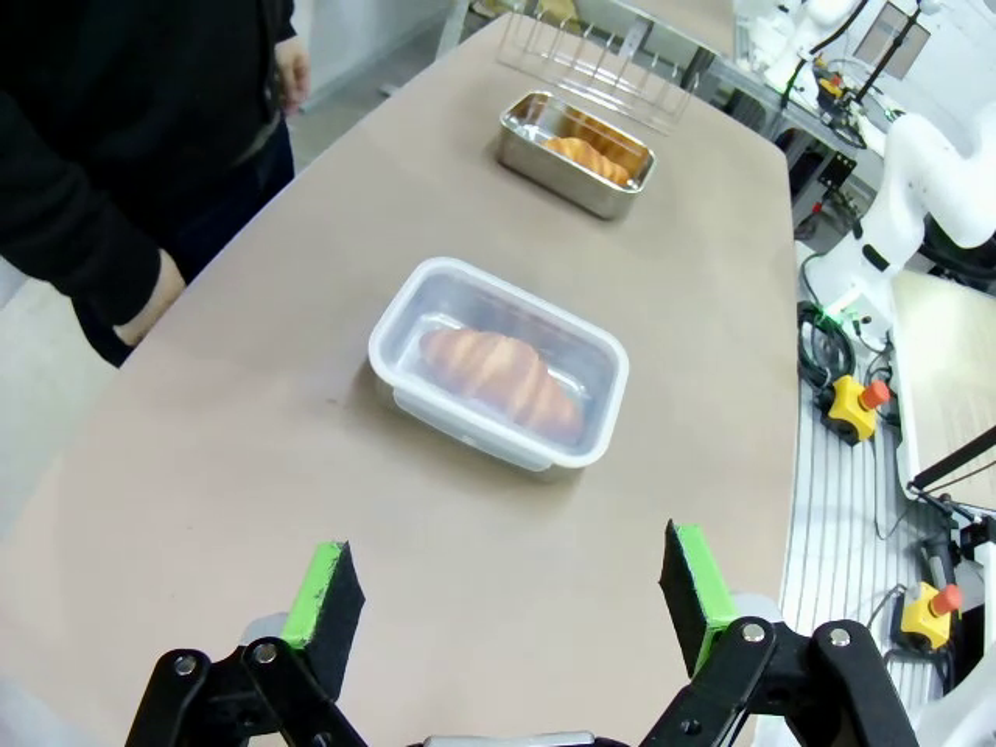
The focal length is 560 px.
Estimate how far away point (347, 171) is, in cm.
57.2
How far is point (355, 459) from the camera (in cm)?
41.4
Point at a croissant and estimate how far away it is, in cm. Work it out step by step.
Location: (495, 375)
Endpoints: (426, 334), (583, 417)
Span in the image = √((583 - 426)² + (417 - 334)²) = 178 px
Actual span ≈ 14.9 cm
Distance from the camera = focal length · actual span / span in the image = 560 · 14.9 / 178 = 46.9 cm
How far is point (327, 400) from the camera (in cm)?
43.1
